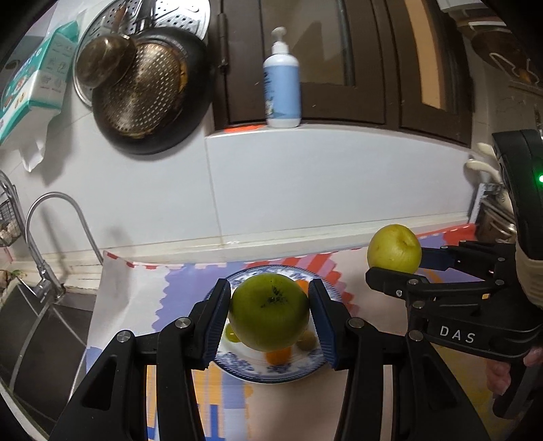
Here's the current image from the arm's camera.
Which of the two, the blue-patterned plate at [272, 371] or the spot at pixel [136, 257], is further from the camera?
spot at pixel [136, 257]
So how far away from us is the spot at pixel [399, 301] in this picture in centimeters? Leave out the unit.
28.6
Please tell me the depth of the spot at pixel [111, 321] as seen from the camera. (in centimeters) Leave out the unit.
26.6
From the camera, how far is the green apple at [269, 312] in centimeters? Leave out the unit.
10.1
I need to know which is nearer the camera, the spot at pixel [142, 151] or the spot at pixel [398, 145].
spot at pixel [142, 151]
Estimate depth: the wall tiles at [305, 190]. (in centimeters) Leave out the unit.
36.1
